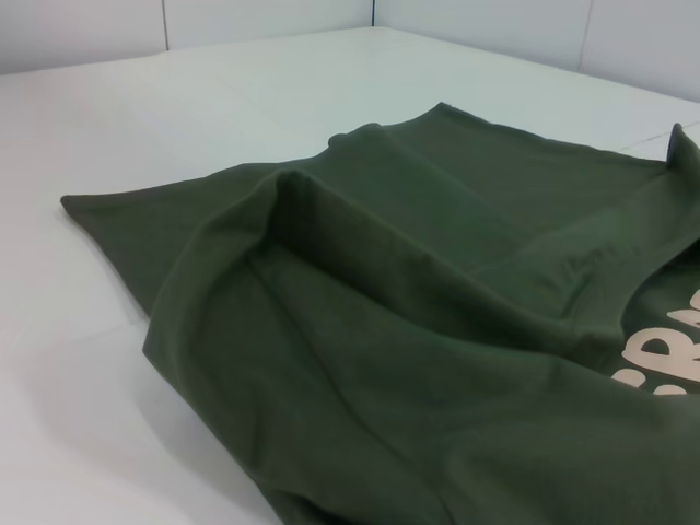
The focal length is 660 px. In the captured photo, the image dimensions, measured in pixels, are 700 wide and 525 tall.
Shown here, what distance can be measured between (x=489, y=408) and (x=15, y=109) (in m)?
0.59

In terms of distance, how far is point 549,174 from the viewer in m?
0.56

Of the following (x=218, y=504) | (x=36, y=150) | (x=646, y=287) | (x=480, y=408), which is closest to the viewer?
(x=218, y=504)

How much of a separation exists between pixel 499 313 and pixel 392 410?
9.0 cm

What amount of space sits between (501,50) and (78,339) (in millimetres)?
823

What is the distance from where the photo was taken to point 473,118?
0.67 m

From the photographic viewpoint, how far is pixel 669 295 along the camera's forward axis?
39.9 cm

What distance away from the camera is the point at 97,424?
292 mm

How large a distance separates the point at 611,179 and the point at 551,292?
0.20 m

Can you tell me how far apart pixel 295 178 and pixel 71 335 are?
145mm

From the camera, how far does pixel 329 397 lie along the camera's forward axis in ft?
0.99

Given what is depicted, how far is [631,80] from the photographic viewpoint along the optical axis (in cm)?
85.9

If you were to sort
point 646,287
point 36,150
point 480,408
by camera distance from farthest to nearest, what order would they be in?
point 36,150 > point 646,287 > point 480,408

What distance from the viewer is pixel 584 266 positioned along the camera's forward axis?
420mm

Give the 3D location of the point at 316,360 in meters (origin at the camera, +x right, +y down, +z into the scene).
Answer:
(-0.013, 0.046, 0.324)

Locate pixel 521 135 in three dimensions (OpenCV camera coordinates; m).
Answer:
(0.170, -0.126, 0.640)

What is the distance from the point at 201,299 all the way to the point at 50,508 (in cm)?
12.3

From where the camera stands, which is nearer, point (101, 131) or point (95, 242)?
point (95, 242)

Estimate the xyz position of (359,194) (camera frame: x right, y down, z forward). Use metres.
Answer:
(0.013, -0.056, 0.514)

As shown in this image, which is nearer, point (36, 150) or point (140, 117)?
point (36, 150)

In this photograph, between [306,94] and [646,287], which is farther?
[306,94]

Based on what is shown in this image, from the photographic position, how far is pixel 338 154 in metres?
0.58

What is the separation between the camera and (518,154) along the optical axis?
0.59 meters
